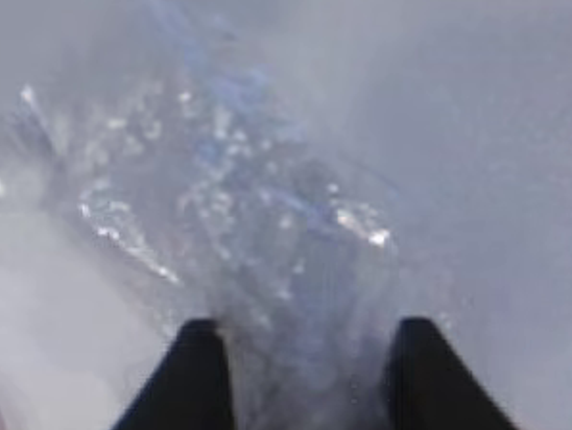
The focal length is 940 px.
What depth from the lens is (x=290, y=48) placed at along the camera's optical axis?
0.429ft

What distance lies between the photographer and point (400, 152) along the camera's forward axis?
0.453 ft

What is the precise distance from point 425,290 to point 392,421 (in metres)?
0.043

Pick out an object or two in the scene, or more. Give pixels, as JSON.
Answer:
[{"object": "crumpled clear plastic sheet", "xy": [212, 187]}]

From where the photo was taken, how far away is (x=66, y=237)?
0.140m

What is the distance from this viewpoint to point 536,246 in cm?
14.6

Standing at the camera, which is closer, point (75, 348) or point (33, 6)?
point (33, 6)

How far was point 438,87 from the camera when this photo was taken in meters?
0.134

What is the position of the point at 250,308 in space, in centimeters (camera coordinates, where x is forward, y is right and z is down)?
(12.8, -0.5, 1.2)

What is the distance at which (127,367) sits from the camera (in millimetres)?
150

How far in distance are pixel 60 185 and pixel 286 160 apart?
33mm

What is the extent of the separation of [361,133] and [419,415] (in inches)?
2.09

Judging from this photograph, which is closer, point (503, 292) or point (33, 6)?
point (33, 6)

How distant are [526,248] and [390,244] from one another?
0.85 inches

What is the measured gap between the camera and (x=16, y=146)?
0.134 meters

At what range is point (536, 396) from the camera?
15.7 cm

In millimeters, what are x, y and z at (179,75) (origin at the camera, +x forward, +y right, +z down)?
(131, -15, -20)
